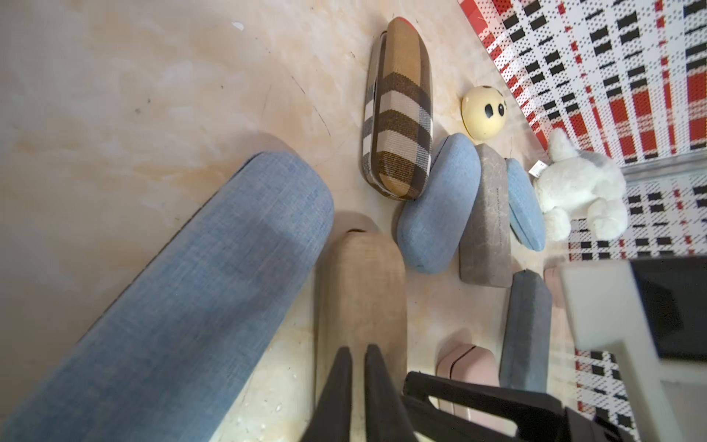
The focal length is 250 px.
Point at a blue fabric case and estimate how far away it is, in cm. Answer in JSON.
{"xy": [526, 215], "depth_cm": 37.1}
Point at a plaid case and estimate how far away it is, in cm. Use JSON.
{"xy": [396, 160], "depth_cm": 18.7}
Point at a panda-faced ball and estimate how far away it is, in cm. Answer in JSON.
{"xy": [484, 109], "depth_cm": 32.4}
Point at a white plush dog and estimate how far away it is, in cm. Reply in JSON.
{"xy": [580, 188], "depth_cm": 44.1}
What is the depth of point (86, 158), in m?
0.110
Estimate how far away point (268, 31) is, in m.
0.174
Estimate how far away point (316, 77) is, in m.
0.195
